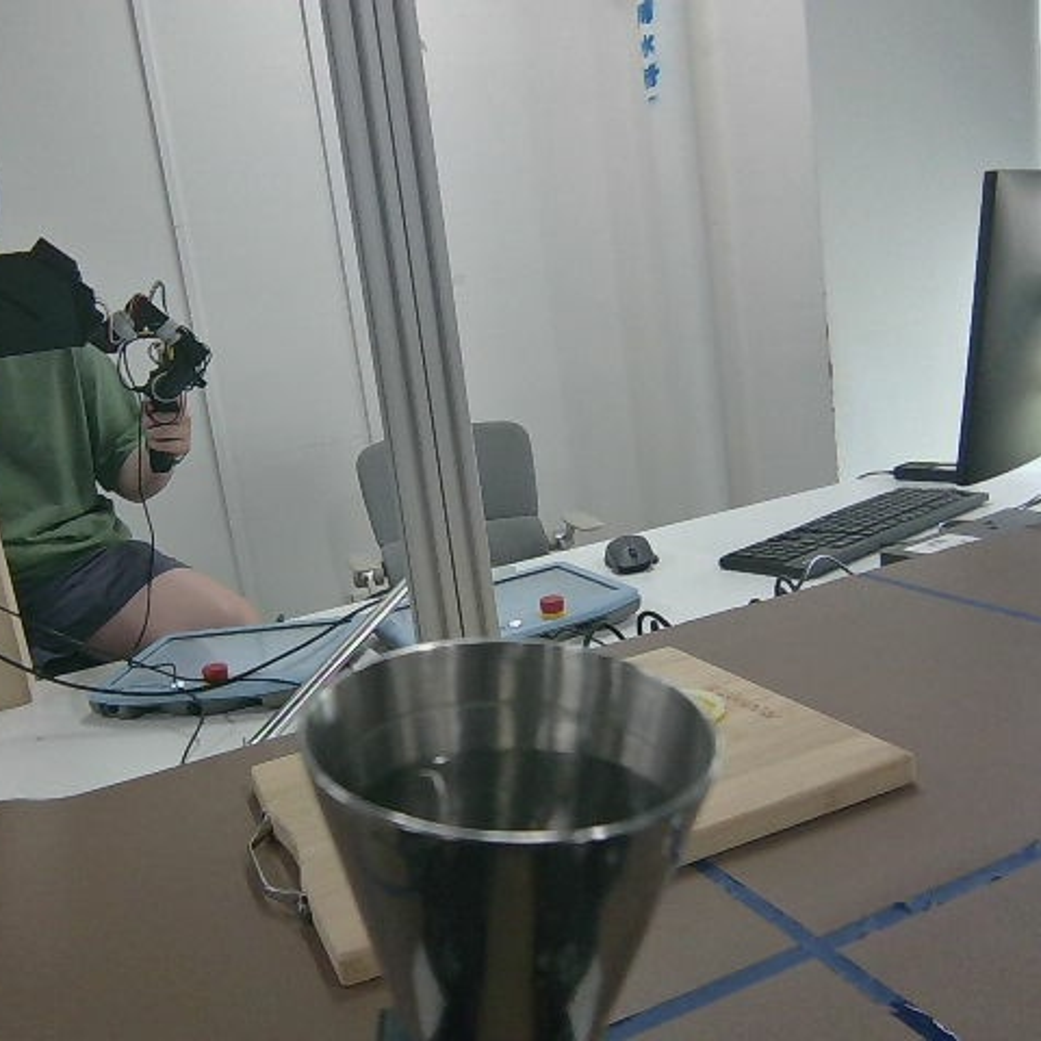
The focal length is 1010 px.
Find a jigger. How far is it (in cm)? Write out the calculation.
Location: (517, 862)
Edges: (335, 840), (682, 840)
Apparent span = 682 - 335 = 347 px
True span ≈ 6.4 cm
Depth = focal length × true span / apparent span = 1010 × 6.4 / 347 = 18.6 cm
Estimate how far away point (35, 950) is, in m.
0.526
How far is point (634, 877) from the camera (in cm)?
17.8
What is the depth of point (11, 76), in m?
2.346
